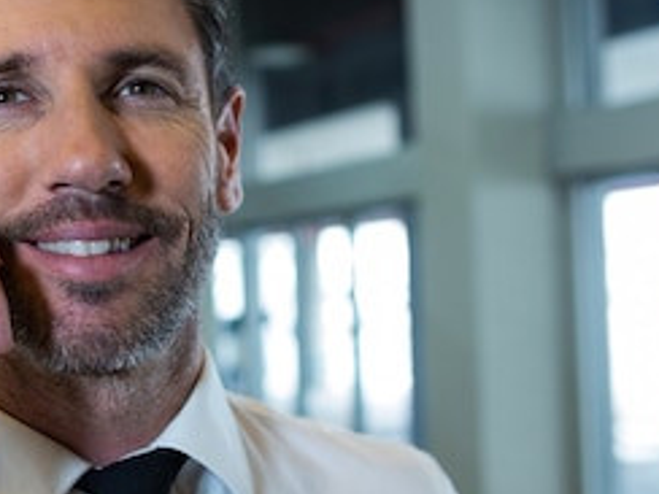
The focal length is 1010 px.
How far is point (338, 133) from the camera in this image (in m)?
7.80

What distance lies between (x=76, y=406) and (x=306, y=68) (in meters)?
7.28

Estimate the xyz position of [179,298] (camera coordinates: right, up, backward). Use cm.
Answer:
(-15, -5, -97)

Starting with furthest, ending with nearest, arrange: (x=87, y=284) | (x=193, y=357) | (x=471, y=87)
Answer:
1. (x=471, y=87)
2. (x=193, y=357)
3. (x=87, y=284)

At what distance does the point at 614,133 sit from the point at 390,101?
1880mm

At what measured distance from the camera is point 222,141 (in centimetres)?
116

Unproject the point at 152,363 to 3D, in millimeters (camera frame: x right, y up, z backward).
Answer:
(-175, -114, -982)

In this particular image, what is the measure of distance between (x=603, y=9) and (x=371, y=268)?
7.69ft

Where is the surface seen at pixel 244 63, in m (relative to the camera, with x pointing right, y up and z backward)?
(-0.72, 1.51, -8.42)

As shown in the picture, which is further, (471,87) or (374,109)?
(374,109)

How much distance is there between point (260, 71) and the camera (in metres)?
8.55

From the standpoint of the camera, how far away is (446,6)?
6037 mm

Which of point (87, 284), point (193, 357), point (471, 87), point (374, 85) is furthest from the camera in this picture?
point (374, 85)

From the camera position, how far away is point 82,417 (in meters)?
1.00

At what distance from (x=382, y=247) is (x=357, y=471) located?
6.19 metres

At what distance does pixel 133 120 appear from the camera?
97 centimetres

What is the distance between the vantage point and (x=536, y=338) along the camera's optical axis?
611 centimetres

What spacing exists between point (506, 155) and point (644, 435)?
186 cm

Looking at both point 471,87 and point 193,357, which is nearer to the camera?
point 193,357

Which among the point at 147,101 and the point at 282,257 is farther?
the point at 282,257

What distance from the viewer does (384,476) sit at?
1158 millimetres

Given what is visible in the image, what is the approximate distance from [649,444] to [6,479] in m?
5.74

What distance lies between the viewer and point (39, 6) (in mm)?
954
